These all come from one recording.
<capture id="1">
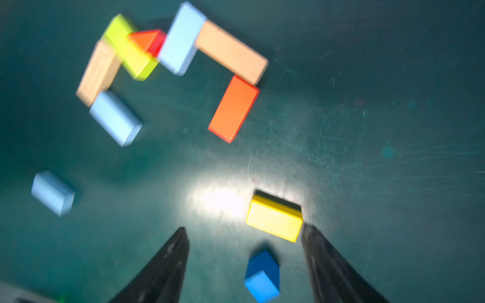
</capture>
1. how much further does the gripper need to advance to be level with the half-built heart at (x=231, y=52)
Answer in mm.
127 mm
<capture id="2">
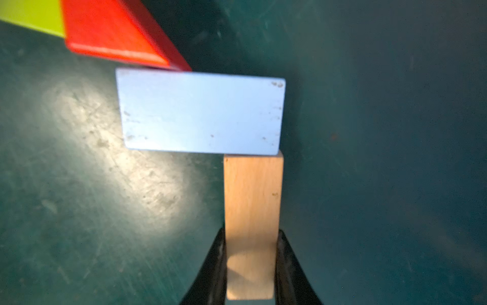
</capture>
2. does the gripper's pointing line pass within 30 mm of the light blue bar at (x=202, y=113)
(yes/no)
no
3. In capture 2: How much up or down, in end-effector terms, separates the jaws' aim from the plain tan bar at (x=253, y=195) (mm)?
38 mm up
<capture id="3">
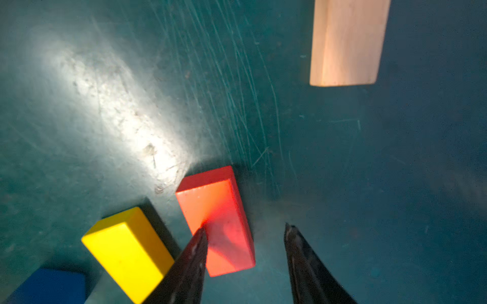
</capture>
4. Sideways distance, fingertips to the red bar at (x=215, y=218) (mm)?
19 mm left
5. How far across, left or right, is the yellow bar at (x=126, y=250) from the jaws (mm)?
74 mm left
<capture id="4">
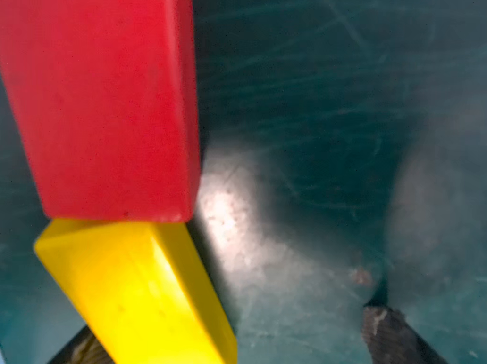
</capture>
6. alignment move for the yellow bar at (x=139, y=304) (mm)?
27 mm left, then 28 mm up
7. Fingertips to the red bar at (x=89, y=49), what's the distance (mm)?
86 mm
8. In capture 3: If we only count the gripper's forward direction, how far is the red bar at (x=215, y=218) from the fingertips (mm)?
7 mm
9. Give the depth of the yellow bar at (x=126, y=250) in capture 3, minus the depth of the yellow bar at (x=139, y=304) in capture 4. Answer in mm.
28 mm
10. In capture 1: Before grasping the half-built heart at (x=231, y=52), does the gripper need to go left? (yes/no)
yes
